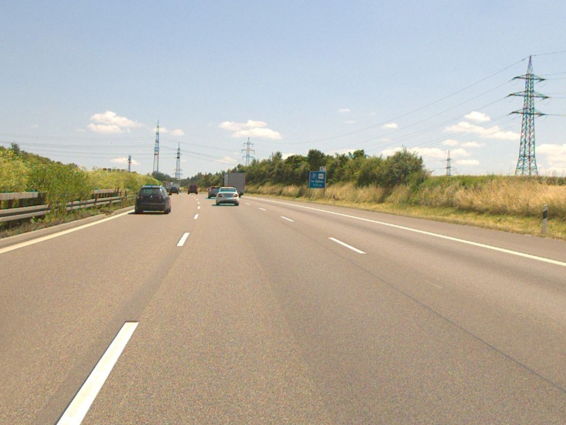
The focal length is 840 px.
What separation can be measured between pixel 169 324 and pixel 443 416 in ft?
13.8

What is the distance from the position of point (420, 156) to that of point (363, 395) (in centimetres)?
6629

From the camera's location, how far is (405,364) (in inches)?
291

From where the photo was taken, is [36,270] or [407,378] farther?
[36,270]

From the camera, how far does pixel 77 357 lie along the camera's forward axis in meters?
7.35

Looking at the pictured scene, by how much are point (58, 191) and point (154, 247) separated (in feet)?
32.8

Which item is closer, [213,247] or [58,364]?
[58,364]

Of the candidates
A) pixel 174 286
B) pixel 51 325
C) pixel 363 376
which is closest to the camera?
pixel 363 376

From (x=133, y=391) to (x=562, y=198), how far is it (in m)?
32.9

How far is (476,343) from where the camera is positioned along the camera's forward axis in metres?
8.32

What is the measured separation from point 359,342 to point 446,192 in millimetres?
47206

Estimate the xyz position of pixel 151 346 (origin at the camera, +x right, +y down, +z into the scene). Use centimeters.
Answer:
(-124, 120, 788)

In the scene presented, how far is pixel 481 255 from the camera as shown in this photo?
19359 millimetres

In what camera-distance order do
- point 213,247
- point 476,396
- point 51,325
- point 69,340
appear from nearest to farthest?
point 476,396
point 69,340
point 51,325
point 213,247

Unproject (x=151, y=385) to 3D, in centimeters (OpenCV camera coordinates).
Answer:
(-103, 127, 650)

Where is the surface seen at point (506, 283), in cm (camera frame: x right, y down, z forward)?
(367, 110, 1395)

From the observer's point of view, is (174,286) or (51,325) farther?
(174,286)

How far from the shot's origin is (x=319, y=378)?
6719mm

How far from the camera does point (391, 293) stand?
1220 centimetres

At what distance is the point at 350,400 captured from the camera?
6.07 meters

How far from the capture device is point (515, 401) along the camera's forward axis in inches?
241

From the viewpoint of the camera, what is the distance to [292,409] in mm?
5784

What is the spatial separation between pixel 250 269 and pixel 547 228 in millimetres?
17865
